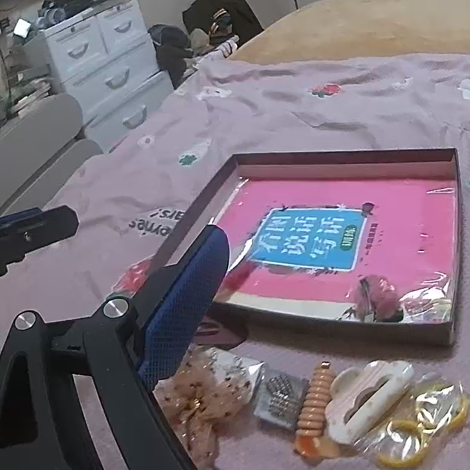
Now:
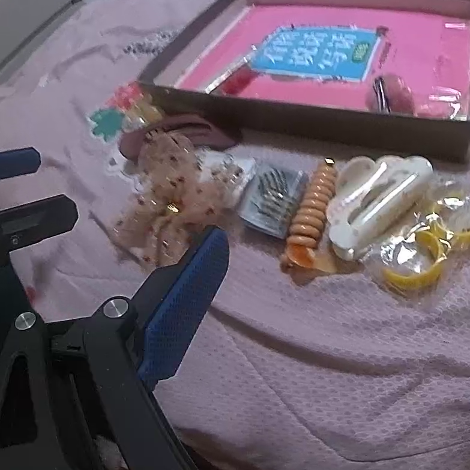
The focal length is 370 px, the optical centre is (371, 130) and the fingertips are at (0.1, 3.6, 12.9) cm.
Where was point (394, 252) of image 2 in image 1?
[384, 444]
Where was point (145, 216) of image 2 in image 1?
[173, 410]
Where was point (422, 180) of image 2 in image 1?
[405, 382]
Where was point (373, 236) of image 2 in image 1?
[365, 430]
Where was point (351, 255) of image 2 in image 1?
[349, 446]
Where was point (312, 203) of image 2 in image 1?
[313, 402]
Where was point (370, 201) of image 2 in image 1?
[361, 403]
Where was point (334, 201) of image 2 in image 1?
[330, 405]
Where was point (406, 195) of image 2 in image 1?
[391, 396]
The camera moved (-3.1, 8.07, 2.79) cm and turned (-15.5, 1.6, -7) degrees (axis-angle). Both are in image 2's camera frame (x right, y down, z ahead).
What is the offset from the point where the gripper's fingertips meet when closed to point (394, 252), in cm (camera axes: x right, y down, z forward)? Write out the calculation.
In image 1: (384, 444)
Lens distortion: too large to triangulate
Estimated depth ≈ 20.2 cm
Right of the camera ≈ 1.3 cm
Down from the camera ≈ 6.9 cm
Offset = (right, down, depth) − fingertips = (1.3, 6.9, 20.2) − (0.1, 3.6, 12.9) = (1.2, 3.3, 7.3) cm
Between the fingers? no
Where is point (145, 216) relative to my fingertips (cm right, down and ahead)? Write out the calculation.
In image 1: (173, 410)
Lens distortion: too large to triangulate
Estimated depth ≈ 20.7 cm
Right of the camera ≈ -15.0 cm
Down from the camera ≈ 5.7 cm
Offset = (right, down, depth) − fingertips = (-15.0, 5.7, 20.7) − (0.1, 3.6, 12.9) = (-15.1, 2.1, 7.8) cm
Between the fingers? no
